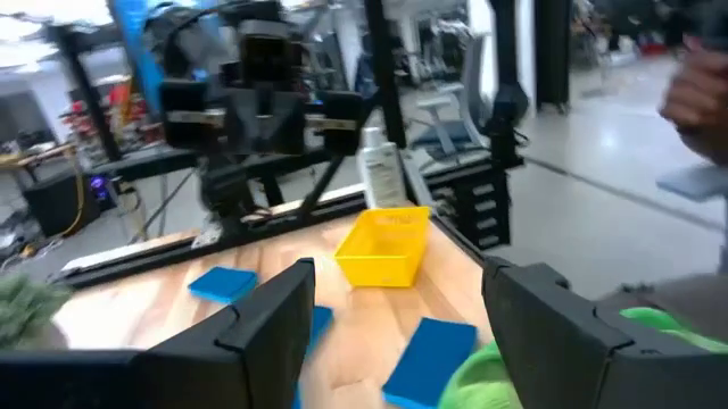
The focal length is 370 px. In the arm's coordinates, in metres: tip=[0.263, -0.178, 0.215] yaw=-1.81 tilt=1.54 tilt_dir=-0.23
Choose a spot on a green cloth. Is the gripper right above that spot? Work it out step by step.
Green cloth: at (481, 390)
Spot straight below the gripper: below the image
Gap right in the image ~ 0.027 m
Gap up in the image ~ 0.029 m
Image right, in the arm's axes = (cos(yaw), sin(yaw)) = (cos(-1.81), sin(-1.81)) = (-0.237, -0.972)
Image up, in the arm's axes = (-sin(yaw), cos(yaw)) = (0.972, -0.237)
Move = gap right * image right + gap up * image up = 0.027 * (-0.237, -0.972) + 0.029 * (0.972, -0.237) = (0.022, -0.033) m
Goal = tip + move = (0.263, -0.178) + (0.022, -0.033) = (0.285, -0.211) m
Length of the move = sqrt(0.022**2 + (-0.033)**2) = 0.040 m
Lined up (within 0.02 m)? 0.040 >= 0.02, so no
